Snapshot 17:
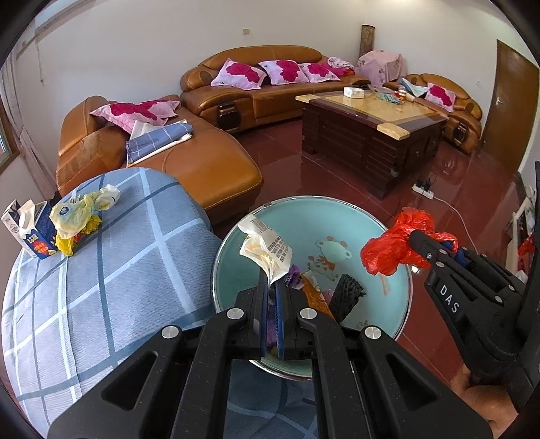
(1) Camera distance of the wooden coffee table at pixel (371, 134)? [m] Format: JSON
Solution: {"result_m": 0.955}
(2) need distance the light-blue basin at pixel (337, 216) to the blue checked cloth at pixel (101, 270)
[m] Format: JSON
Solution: {"result_m": 0.335}
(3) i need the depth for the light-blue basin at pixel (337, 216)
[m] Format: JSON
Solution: {"result_m": 0.280}
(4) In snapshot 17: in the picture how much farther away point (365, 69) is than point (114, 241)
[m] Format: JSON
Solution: {"result_m": 2.299}
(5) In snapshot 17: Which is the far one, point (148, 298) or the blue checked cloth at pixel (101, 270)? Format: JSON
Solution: {"result": "blue checked cloth at pixel (101, 270)"}
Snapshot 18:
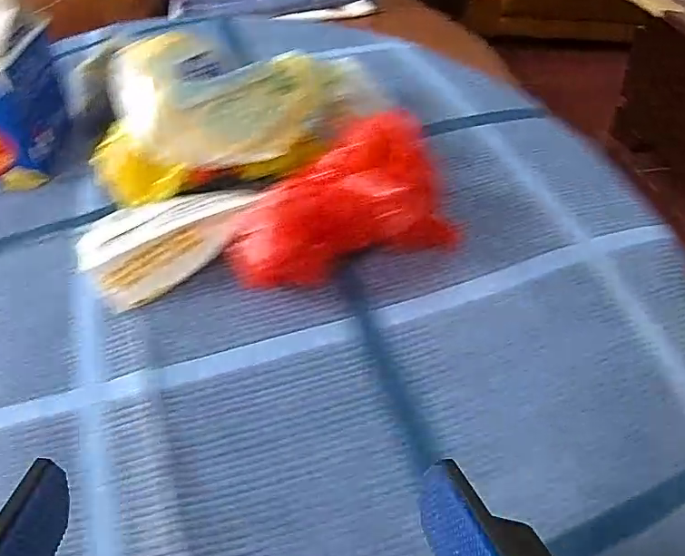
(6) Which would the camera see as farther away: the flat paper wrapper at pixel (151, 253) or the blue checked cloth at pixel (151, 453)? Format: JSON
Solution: {"result": "flat paper wrapper"}
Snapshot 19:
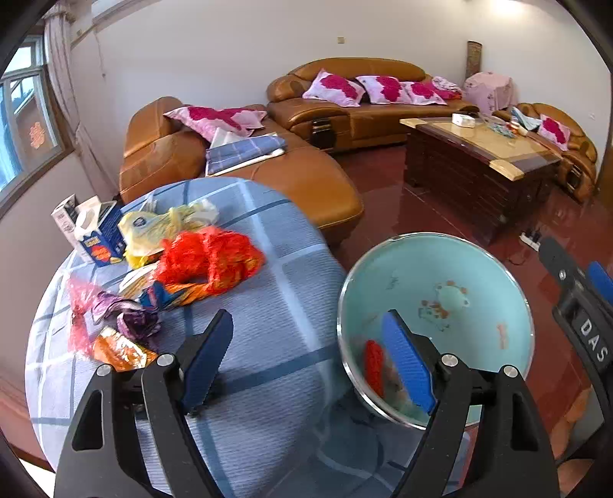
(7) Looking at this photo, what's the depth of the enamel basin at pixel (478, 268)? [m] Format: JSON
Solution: {"result_m": 0.240}
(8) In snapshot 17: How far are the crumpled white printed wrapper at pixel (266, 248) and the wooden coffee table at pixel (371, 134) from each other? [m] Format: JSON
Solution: {"result_m": 1.115}
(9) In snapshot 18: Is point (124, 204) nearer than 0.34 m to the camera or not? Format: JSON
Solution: {"result": true}
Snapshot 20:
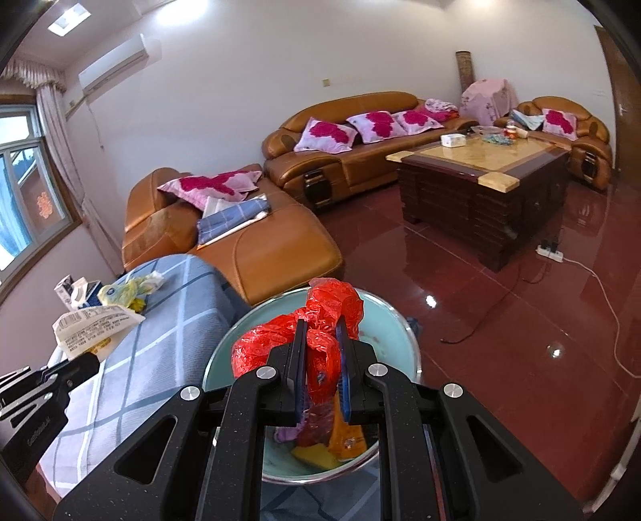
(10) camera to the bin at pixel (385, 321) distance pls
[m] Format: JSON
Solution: {"result_m": 0.251}
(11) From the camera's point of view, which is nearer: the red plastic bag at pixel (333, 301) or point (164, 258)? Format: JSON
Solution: {"result": "red plastic bag at pixel (333, 301)"}
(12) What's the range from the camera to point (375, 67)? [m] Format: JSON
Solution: {"result_m": 2.319}
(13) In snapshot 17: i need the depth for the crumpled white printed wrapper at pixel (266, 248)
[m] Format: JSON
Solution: {"result_m": 0.111}
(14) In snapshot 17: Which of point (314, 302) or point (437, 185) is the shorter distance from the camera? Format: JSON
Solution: {"result": "point (314, 302)"}
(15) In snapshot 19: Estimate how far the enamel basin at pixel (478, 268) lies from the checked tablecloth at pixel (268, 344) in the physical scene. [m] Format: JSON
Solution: {"result_m": 0.259}
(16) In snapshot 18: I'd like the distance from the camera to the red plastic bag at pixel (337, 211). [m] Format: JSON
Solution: {"result_m": 0.206}
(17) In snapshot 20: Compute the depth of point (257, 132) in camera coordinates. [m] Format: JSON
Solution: {"result_m": 2.276}
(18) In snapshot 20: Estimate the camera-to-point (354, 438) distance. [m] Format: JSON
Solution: {"result_m": 0.253}
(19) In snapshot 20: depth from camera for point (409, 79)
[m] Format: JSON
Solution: {"result_m": 2.520}
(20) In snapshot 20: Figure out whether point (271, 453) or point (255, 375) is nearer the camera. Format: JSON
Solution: {"result": "point (255, 375)"}
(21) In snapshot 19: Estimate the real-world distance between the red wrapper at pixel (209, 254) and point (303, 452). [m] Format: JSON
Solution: {"result_m": 0.185}
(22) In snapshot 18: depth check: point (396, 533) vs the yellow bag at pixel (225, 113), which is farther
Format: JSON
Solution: {"result": "yellow bag at pixel (225, 113)"}
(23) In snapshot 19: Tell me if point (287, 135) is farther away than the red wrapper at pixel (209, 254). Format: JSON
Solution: {"result": true}
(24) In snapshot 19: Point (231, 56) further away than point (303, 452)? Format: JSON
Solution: {"result": true}
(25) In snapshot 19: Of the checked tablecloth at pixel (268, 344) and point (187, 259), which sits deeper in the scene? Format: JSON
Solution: {"result": "point (187, 259)"}
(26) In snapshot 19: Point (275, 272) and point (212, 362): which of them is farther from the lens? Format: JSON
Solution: {"result": "point (275, 272)"}
